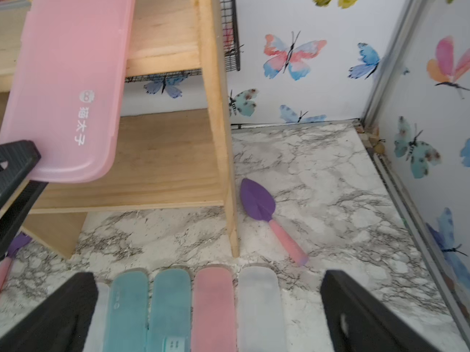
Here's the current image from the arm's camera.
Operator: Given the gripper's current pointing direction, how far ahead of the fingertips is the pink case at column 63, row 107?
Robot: 10.2 cm
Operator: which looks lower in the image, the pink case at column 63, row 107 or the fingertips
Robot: the fingertips
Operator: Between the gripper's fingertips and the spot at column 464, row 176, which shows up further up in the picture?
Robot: the spot at column 464, row 176
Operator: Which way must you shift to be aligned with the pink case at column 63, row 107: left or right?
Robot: left
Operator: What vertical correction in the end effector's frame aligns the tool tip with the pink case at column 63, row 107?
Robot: up: 3.6 cm
